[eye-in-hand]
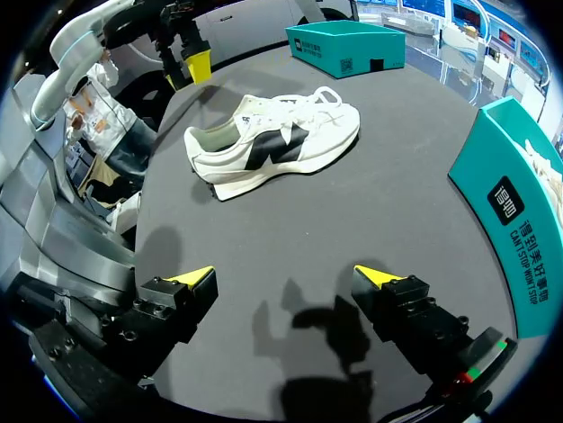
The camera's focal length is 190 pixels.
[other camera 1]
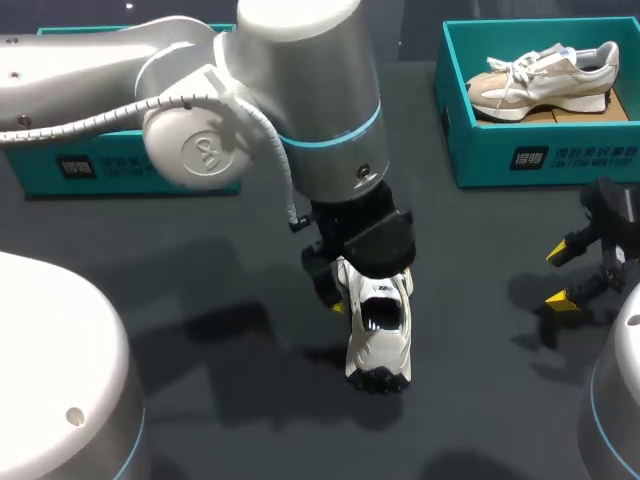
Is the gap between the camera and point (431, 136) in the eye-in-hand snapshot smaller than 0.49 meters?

Yep

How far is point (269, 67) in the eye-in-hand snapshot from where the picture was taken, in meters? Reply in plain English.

From the look of it, point (269, 67) in the eye-in-hand snapshot is 0.601 meters from the camera.

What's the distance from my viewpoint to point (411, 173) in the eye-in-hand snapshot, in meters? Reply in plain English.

In camera coordinates, point (411, 173) in the eye-in-hand snapshot has a depth of 0.251 meters.

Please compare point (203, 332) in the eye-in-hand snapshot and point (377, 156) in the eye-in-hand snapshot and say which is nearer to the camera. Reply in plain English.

Measured from the camera, the closer of point (203, 332) in the eye-in-hand snapshot and point (377, 156) in the eye-in-hand snapshot is point (203, 332) in the eye-in-hand snapshot.

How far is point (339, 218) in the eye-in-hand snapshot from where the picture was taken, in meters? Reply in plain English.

The z-distance from the camera to point (339, 218) in the eye-in-hand snapshot is 0.251 meters.

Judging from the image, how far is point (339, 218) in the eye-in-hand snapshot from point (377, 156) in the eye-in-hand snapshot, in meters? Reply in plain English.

Point (339, 218) in the eye-in-hand snapshot and point (377, 156) in the eye-in-hand snapshot sit about 0.134 meters from each other.

